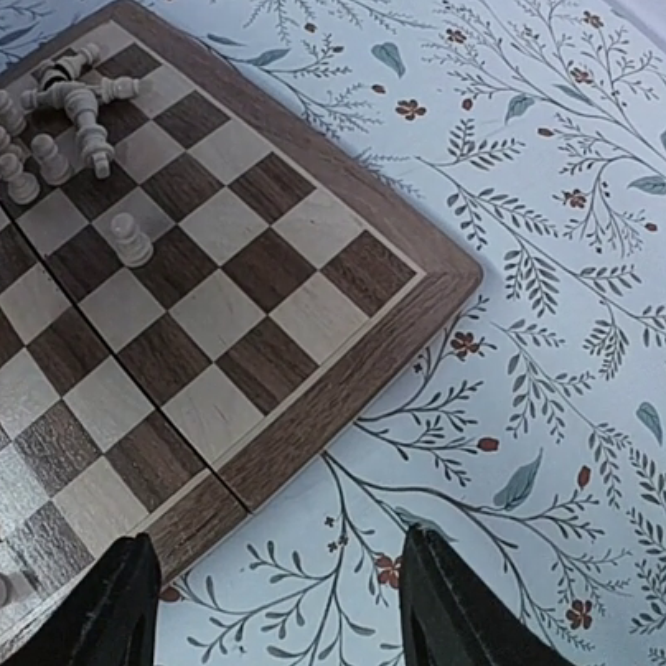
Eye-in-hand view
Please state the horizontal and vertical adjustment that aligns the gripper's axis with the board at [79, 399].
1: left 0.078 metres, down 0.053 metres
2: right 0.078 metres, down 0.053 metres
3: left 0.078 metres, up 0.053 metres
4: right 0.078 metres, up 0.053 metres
1
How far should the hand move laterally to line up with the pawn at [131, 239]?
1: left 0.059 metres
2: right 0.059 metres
1
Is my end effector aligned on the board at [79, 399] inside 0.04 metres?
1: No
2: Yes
1
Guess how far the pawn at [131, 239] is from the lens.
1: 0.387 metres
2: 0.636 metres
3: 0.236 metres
3
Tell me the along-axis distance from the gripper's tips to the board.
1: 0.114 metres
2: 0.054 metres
1
